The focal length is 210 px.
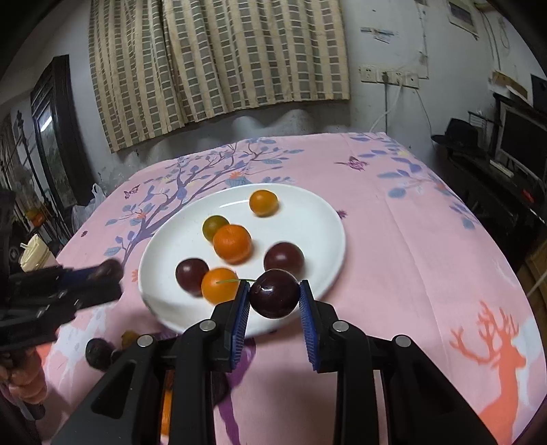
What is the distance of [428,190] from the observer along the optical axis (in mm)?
282

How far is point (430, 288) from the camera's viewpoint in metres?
0.169

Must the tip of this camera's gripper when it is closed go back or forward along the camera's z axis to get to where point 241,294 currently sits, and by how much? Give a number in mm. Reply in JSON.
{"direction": "back", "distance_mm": 25}

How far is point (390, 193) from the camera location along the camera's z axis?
0.300 meters

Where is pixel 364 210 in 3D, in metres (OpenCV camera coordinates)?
(0.131, -0.034, 0.286)

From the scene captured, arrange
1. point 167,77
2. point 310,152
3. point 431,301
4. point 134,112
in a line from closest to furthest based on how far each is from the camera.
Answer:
1. point 431,301
2. point 310,152
3. point 167,77
4. point 134,112

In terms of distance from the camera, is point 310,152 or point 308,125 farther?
point 308,125

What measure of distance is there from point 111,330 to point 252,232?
9.56 inches

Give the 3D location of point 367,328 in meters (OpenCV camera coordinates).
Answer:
(0.083, 0.085, 0.162)

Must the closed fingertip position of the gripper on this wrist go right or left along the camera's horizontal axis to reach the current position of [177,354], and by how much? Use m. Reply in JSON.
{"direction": "left", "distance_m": 0.035}

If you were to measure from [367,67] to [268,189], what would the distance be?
95.9 cm

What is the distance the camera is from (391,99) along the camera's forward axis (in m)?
0.799

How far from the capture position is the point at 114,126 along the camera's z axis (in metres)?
0.900

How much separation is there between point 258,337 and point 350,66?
112.9 cm

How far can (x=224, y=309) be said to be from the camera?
91mm

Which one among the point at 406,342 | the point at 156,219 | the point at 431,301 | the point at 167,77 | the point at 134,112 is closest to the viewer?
the point at 406,342

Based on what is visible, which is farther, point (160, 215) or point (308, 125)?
point (308, 125)

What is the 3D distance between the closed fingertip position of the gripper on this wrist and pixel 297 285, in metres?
0.018

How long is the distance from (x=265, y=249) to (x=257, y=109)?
0.922m

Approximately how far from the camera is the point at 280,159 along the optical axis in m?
0.492

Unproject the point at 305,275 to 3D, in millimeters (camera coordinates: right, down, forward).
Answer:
(32, 44, 218)

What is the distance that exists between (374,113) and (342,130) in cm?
20.1

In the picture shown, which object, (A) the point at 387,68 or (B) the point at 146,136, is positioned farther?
(B) the point at 146,136

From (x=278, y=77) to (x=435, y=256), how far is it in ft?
3.209

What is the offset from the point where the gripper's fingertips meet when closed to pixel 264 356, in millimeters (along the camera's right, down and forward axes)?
(-10, 71, 33)

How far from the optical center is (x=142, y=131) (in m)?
0.940

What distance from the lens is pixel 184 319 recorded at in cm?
18.7
